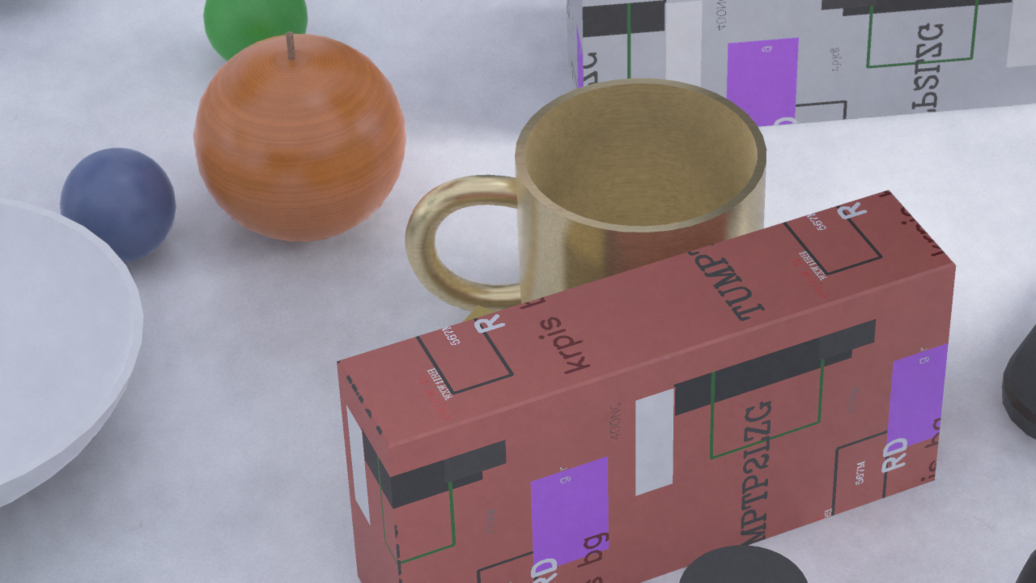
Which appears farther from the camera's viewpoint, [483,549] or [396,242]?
[396,242]

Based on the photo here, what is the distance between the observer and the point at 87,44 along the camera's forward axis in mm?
1042

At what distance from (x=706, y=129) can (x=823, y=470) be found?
12.8 centimetres

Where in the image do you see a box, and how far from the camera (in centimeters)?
[655,408], 77.3 centimeters

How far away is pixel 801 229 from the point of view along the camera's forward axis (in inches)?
31.60

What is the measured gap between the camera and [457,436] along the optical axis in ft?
2.448

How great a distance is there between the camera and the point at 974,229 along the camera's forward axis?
941 mm

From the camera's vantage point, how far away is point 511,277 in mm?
929

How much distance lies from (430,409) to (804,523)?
0.146 meters

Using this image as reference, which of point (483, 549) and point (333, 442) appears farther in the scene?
point (333, 442)

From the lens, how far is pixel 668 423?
0.779 metres

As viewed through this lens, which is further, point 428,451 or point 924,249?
point 924,249

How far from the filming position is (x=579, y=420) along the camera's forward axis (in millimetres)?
763

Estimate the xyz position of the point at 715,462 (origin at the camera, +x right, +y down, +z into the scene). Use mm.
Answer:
(58, 51, 798)

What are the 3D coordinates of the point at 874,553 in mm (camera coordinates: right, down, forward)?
(109, 80, 825)

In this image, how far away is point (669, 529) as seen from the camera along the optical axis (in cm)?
80.8

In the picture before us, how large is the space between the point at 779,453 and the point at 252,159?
0.701ft

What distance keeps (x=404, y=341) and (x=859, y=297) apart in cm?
13.2
